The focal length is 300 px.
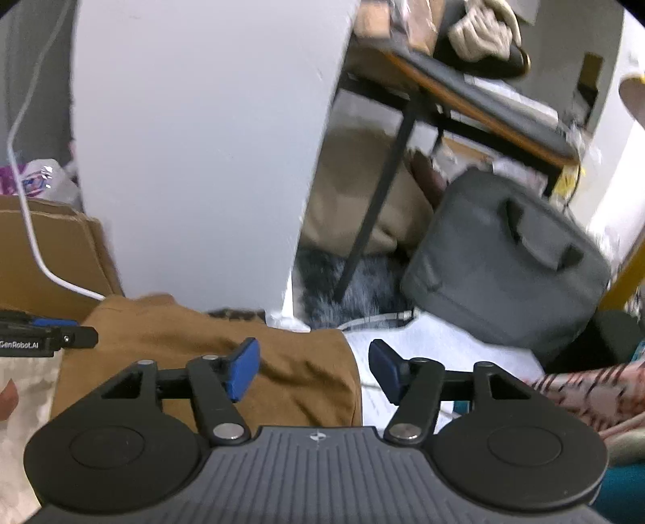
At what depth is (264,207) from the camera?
0.842 feet

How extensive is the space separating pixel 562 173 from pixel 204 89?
0.544 meters

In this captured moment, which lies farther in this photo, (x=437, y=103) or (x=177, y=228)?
(x=437, y=103)

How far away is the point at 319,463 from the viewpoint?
0.050m

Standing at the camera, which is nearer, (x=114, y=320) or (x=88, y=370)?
(x=88, y=370)

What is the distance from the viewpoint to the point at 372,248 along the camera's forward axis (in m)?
0.604

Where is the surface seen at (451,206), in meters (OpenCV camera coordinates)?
(0.225, -0.119, 0.472)

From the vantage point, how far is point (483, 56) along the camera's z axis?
494mm

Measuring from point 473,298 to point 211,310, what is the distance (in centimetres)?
42.9

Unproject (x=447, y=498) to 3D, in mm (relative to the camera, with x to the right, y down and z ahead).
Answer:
(23, 40, 39)

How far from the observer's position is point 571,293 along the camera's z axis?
1.268 ft

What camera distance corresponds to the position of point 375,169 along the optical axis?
0.556 m

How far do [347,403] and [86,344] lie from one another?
23.6 centimetres

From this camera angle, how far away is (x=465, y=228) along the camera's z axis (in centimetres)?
46.3

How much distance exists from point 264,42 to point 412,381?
0.719 ft

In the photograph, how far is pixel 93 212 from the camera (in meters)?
0.231

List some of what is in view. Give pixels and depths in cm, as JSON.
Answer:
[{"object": "white pillar", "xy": [202, 141], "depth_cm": 20.7}, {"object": "grey bag", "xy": [508, 258], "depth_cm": 43.2}]

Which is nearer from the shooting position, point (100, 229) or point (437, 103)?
point (100, 229)
